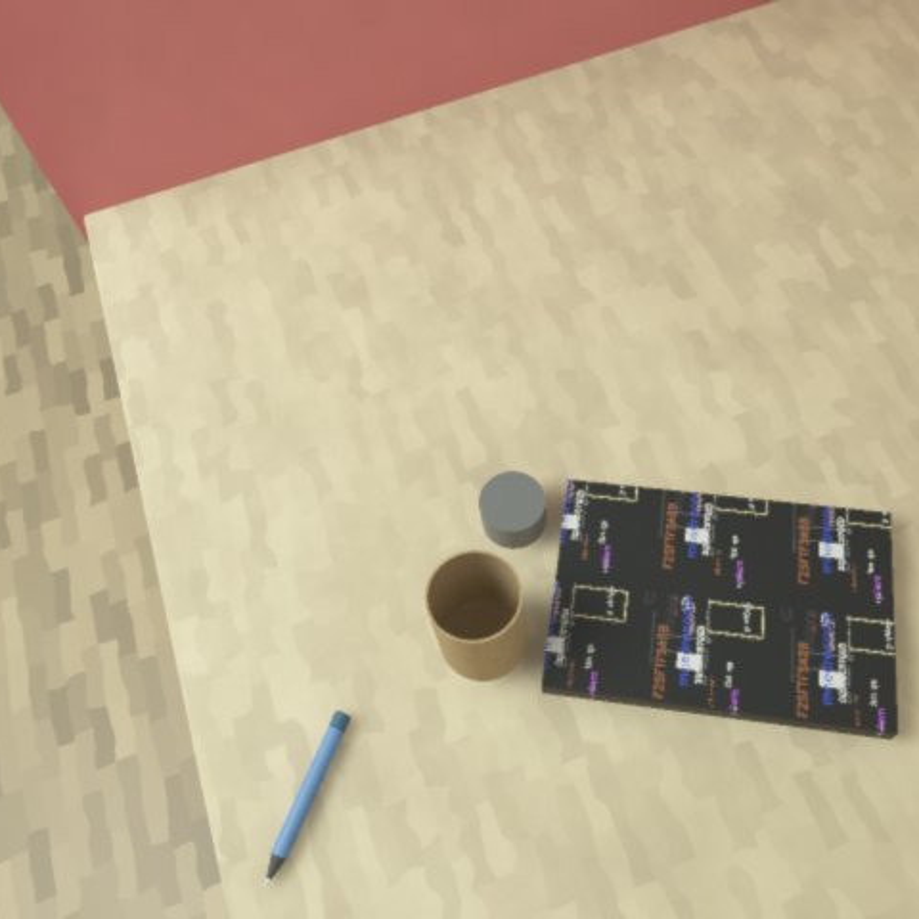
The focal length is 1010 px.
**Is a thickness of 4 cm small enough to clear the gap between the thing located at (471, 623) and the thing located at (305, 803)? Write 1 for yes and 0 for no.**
1

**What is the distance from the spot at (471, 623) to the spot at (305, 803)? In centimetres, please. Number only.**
16

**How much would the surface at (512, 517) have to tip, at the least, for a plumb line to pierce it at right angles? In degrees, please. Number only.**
0

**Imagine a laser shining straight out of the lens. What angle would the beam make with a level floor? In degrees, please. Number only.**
61

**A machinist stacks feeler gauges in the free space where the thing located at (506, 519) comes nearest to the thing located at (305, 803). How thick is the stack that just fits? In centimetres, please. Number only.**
16

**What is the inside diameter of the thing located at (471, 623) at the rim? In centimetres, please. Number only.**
6

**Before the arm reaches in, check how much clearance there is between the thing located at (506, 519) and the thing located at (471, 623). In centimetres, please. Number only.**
4

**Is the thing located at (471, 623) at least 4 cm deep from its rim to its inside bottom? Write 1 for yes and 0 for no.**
1

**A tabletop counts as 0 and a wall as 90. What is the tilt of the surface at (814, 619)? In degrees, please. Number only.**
0

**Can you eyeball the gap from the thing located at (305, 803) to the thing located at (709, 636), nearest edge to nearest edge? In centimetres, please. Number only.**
13

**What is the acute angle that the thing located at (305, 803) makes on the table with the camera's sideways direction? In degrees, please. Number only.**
68

